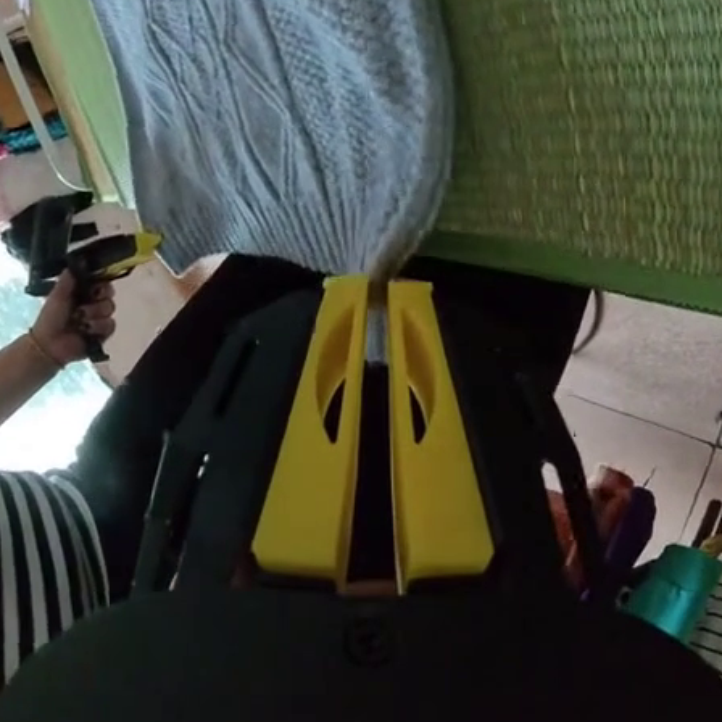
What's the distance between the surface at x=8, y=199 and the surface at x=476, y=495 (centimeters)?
305.4 centimeters
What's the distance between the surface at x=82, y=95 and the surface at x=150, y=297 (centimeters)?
263.6 centimeters
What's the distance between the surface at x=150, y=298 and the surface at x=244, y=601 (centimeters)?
334.7 centimeters
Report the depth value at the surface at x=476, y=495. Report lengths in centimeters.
7.2 centimeters
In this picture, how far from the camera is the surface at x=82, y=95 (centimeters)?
58.7 centimeters
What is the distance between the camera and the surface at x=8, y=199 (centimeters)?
208.3 centimeters
